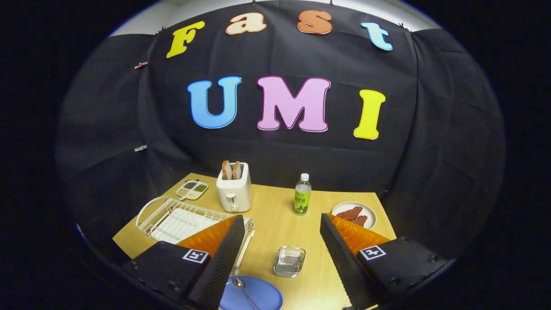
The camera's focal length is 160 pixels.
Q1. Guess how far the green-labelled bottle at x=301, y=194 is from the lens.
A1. 53.9 centimeters

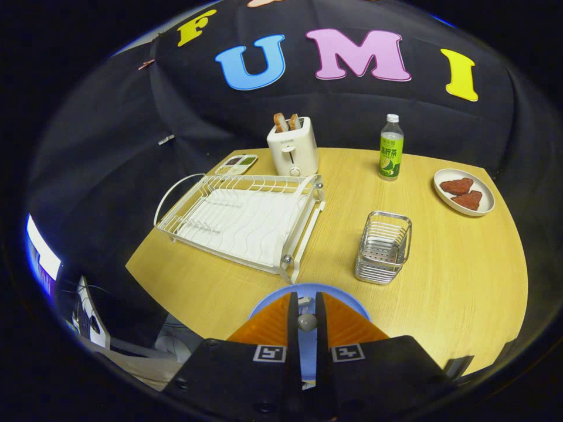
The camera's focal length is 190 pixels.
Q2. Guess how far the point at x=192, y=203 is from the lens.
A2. 60.8 centimeters

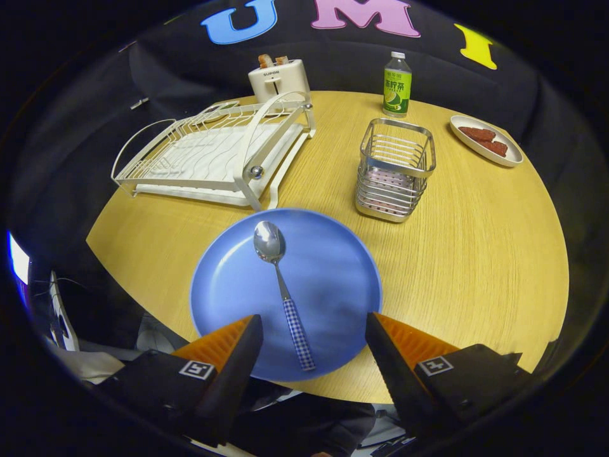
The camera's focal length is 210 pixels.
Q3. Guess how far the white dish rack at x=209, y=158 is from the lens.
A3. 36.7 centimeters

